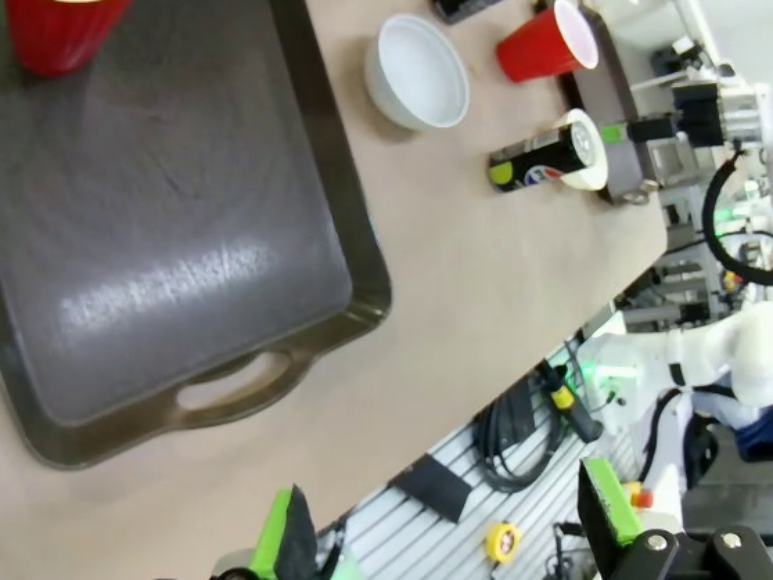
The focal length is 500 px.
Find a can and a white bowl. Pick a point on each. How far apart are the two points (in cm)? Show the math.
Can: pixel (560, 151), depth ≈ 48.3 cm
White bowl: pixel (416, 75), depth ≈ 46.9 cm
Gap across the image ≈ 16.3 cm
Depth gap = 48.3 - 46.9 = 1.4 cm
Distance = √(gap across the image² + depth gap²) = √(16.3² + 1.4²) = 16.4 cm
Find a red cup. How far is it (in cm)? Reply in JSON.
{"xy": [552, 46], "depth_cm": 54.1}
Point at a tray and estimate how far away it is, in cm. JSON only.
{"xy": [176, 233], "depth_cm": 29.5}
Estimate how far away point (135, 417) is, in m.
0.256
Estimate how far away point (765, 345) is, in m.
0.700
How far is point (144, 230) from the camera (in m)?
0.279
